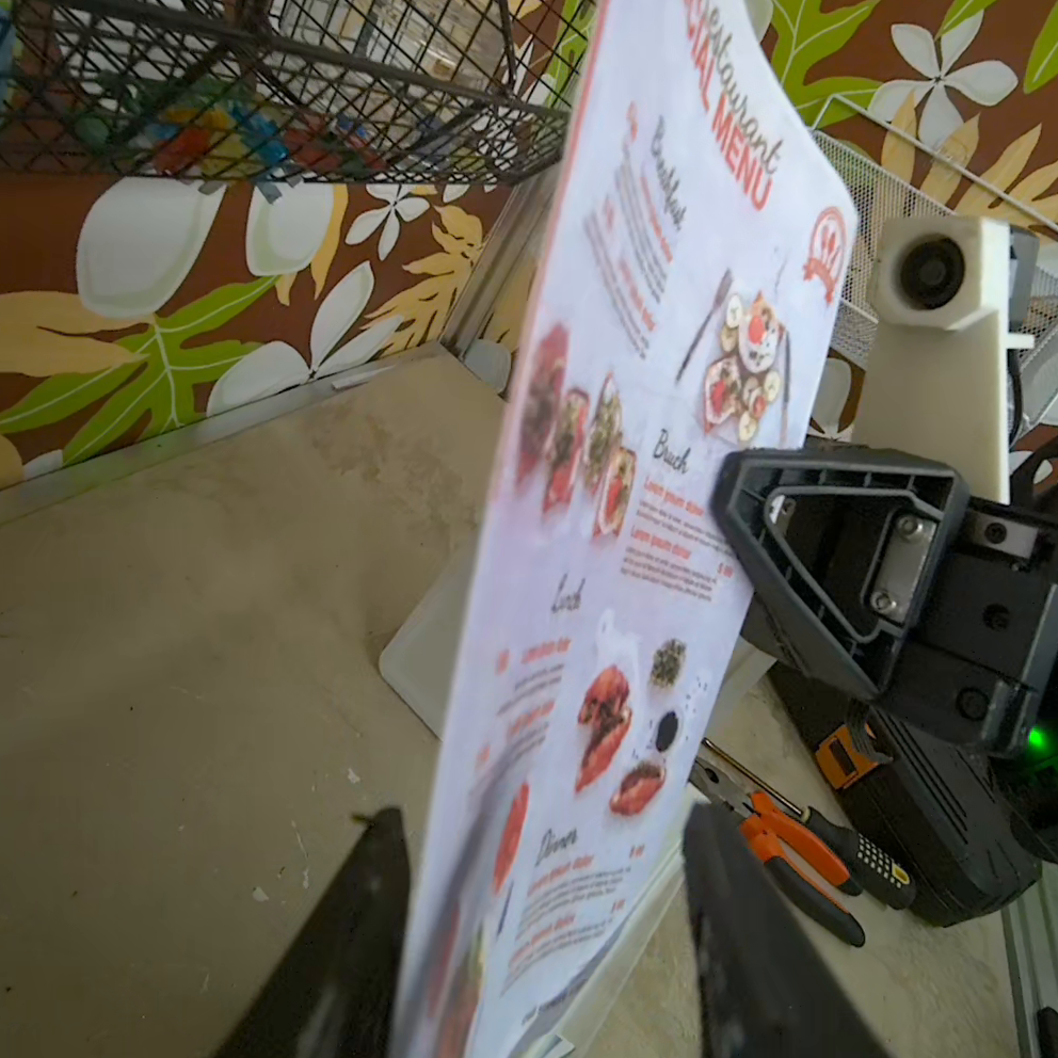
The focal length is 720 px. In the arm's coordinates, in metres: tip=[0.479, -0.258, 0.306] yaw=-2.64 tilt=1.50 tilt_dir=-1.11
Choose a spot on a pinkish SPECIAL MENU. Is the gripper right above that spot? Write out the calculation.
Pinkish SPECIAL MENU: at (701, 235)
Going straight down, the gripper lands at: (501, 907)
Gap right in the picture ≈ -0.003 m
Gap up in the picture ≈ 0.074 m
Picture right, in the arm's axes = (cos(yaw), sin(yaw)) = (cos(-2.64), sin(-2.64)) = (-0.877, -0.481)
Picture up, in the arm's axes = (-sin(yaw), cos(yaw)) = (0.481, -0.877)
Move = gap right × picture right + gap up × picture up = -0.003 × (-0.877, -0.481) + 0.074 × (0.481, -0.877) = (0.038, -0.063) m
New position = tip + move = (0.479, -0.258) + (0.038, -0.063) = (0.517, -0.321) m
Length of the move = √(0.038² + (-0.063)²) = 0.074 m
Lined up (within 0.02 m)? 0.074 ≥ 0.02, so no
